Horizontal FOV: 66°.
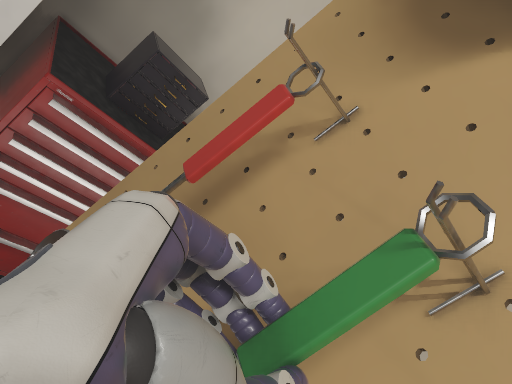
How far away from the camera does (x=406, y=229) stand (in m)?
0.169

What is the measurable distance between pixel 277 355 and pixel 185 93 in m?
1.350

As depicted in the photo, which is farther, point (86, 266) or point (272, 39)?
point (272, 39)

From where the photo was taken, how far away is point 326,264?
0.863 feet

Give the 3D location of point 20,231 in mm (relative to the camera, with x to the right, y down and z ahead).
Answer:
(-875, 147, 1475)

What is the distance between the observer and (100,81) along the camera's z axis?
140.7 cm

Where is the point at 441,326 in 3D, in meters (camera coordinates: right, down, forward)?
(0.096, 0.070, 0.206)

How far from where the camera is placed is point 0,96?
1.346 meters

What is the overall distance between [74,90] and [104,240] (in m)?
1.261

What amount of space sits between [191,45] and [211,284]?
5.366 ft

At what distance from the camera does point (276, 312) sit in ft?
0.612

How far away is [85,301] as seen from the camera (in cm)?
8.3

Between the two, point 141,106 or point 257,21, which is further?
point 257,21

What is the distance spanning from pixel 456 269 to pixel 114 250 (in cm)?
18.6

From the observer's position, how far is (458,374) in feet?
0.630

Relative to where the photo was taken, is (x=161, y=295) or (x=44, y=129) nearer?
(x=161, y=295)

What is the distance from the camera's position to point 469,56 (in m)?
0.276

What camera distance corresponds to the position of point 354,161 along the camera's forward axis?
0.953 ft

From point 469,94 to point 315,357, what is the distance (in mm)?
196

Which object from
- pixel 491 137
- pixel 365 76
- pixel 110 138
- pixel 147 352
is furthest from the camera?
pixel 110 138

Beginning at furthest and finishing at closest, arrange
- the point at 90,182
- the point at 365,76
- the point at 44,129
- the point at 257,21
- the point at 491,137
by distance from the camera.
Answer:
1. the point at 257,21
2. the point at 90,182
3. the point at 44,129
4. the point at 365,76
5. the point at 491,137

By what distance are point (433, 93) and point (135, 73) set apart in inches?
48.45

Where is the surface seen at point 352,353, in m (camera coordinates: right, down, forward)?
(0.055, 0.092, 0.226)
